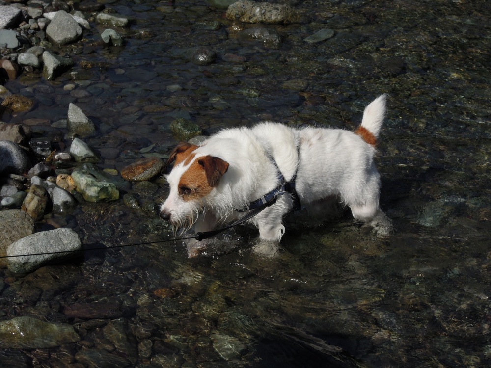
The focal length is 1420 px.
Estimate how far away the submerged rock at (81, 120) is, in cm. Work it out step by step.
Edges: (68, 105), (94, 132)
Actual span ≈ 10.1 cm
Apparent span = √((94 - 68)² + (132 - 105)²) = 37 px
Depth = focal length × actual span / apparent span = 1420 × 10.1 / 37 = 387.6 cm
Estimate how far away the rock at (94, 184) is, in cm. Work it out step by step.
Edges: (74, 170), (114, 200)
Actual span ≈ 12.2 cm
Apparent span = √((114 - 74)² + (200 - 170)²) = 50 px
Depth = focal length × actual span / apparent span = 1420 × 12.2 / 50 = 346.5 cm
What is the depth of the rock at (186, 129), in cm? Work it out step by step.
Edges: (173, 120), (201, 134)
Actual span ≈ 8.3 cm
Apparent span = √((201 - 173)² + (134 - 120)²) = 31 px
Depth = focal length × actual span / apparent span = 1420 × 8.3 / 31 = 380.2 cm
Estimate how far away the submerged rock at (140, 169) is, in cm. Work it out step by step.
Edges: (123, 178), (163, 161)
Actual span ≈ 11.2 cm
Apparent span = √((163 - 123)² + (178 - 161)²) = 43 px
Depth = focal length × actual span / apparent span = 1420 × 11.2 / 43 = 369.9 cm
